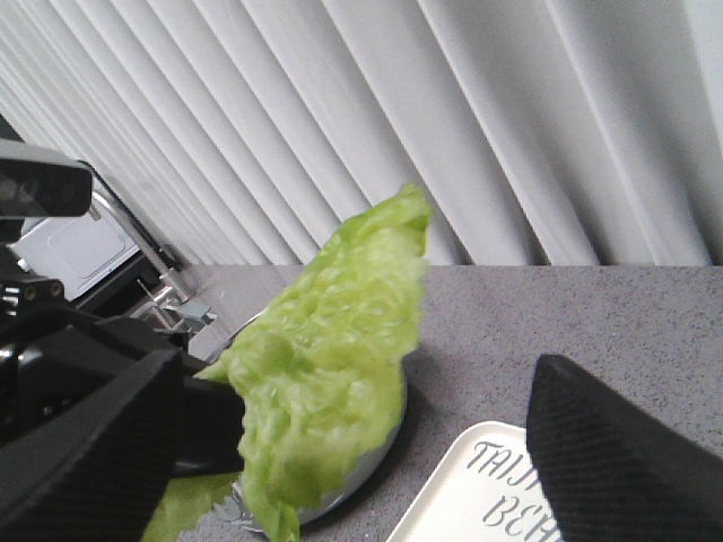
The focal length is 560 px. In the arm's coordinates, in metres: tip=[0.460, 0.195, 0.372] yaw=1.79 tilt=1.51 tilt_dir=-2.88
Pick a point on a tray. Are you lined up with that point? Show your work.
Tray: pixel (482, 496)
Where the gripper would land if it went straight down: below the image
Offset right in the image ≈ -0.076 m
Offset up in the image ≈ 0.244 m
Image right, in the arm's axes = (cos(yaw), sin(yaw)) = (cos(1.79), sin(1.79)) = (-0.217, 0.976)
Image up, in the arm's axes = (-sin(yaw), cos(yaw)) = (-0.976, -0.217)
Move = offset right × image right + offset up × image up = -0.076 × (-0.217, 0.976) + 0.244 × (-0.976, -0.217) = (-0.222, -0.127) m
New position = tip + move = (0.460, 0.195) + (-0.222, -0.127) = (0.238, 0.068) m
Distance to move = √((-0.222)² + (-0.127)²) = 0.256 m
Lined up (within 0.02 m)? 0.256 ≥ 0.02, so no
